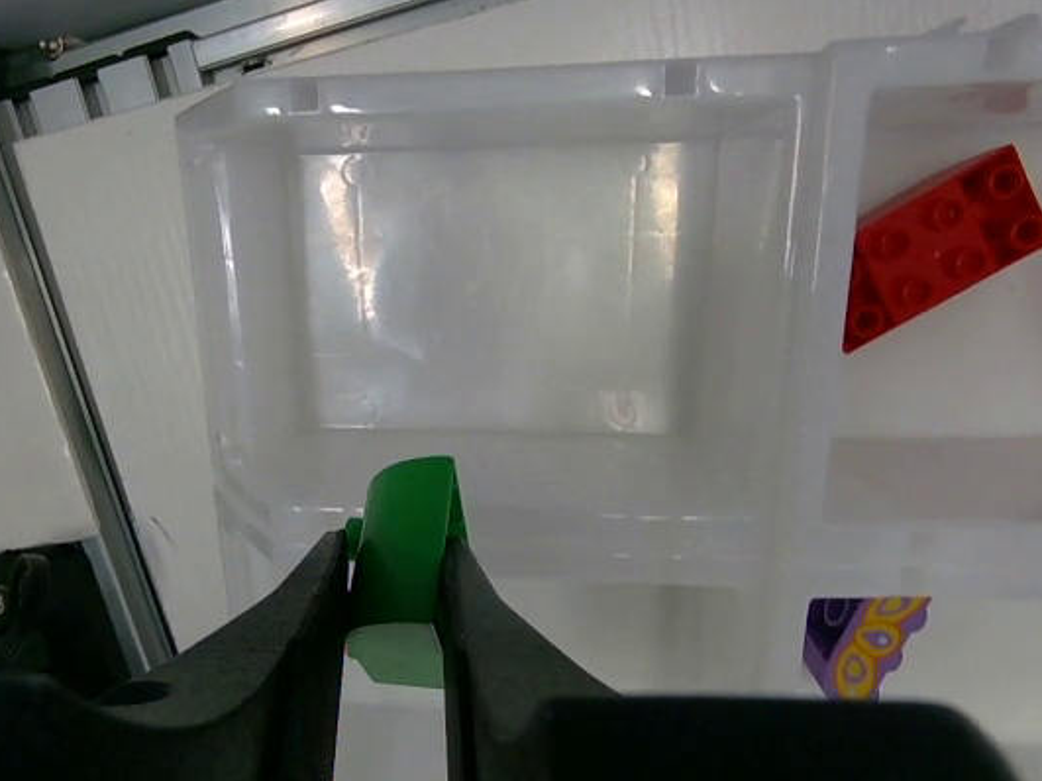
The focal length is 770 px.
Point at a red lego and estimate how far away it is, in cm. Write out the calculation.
Location: (944, 246)
Edge pixels: (901, 197), (954, 295)
Span in pixels = √((954 − 901)² + (295 − 197)²) = 111 px
Actual span ≈ 3.4 cm
Distance = focal length × actual span ÷ span in pixels = 770 × 3.4 ÷ 111 = 23.6 cm
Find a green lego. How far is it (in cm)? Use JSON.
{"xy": [405, 572], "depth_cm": 12.3}
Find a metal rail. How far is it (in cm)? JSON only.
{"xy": [97, 434], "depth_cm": 32.6}
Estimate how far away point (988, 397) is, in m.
0.25
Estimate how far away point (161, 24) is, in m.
0.28
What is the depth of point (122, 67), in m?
0.28
